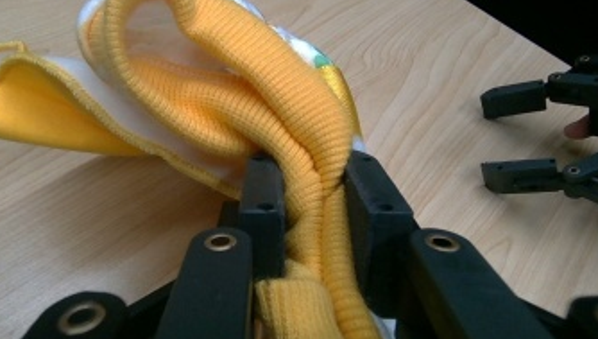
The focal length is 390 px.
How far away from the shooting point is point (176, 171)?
214 millimetres

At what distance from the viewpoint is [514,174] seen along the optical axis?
0.244m

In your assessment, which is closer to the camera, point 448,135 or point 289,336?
point 289,336

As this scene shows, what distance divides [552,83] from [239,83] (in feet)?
0.848

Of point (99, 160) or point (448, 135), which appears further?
point (448, 135)

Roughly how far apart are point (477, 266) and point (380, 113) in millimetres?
223

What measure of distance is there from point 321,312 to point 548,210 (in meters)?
0.253

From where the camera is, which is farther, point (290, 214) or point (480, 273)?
point (290, 214)

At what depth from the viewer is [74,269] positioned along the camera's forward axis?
0.172 metres

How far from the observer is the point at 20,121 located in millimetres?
106

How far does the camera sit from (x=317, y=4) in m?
0.339

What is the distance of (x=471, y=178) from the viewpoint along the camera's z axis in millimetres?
269

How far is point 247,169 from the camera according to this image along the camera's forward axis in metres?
0.094

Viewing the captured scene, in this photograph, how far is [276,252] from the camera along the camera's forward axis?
7.9 cm

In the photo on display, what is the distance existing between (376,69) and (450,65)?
0.073 m

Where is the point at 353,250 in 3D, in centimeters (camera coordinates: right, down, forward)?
(1.2, 1.8, 9.0)

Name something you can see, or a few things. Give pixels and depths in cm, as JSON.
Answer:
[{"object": "ribbed orange cuff", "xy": [298, 158], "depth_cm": 9.8}]

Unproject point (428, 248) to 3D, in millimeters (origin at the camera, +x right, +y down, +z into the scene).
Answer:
(23, 14, 71)
